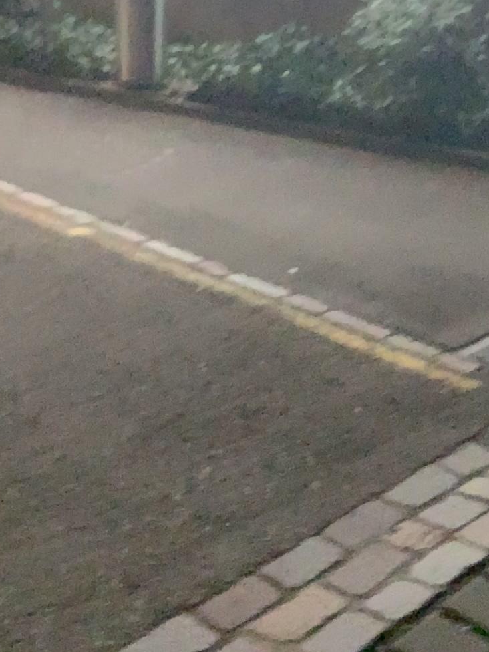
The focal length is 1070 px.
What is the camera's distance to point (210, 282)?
14.3 ft

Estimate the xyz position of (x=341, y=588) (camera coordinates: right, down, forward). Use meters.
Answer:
(0.22, 0.61, 2.49)

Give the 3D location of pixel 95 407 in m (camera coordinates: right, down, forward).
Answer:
(-0.45, 0.25, 3.28)

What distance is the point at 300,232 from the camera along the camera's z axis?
490 cm

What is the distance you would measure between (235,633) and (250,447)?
863 mm

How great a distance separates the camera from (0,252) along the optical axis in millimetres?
4595

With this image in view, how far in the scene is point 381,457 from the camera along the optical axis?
123 inches

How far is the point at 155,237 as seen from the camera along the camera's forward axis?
4845mm

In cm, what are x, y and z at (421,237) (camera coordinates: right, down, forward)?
(81, -41, 488)

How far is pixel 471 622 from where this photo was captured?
7.75 ft

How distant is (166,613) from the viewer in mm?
2380

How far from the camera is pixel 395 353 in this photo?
151 inches

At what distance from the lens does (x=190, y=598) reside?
244 centimetres
